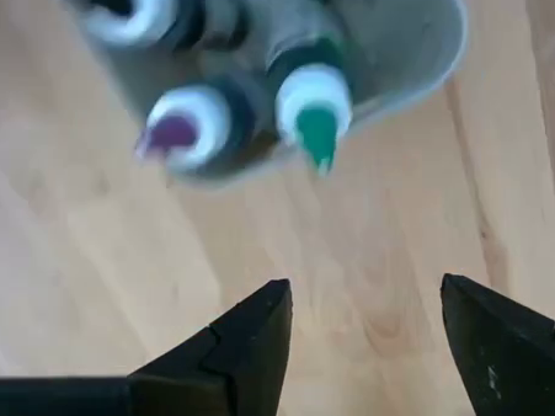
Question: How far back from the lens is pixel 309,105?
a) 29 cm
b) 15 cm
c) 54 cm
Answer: b)

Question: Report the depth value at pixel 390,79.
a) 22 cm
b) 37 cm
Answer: a)

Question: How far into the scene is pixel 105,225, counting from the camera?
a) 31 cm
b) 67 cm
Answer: a)

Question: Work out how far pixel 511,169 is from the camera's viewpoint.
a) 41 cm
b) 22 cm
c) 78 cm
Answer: b)

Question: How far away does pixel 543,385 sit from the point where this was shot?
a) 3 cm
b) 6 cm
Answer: b)

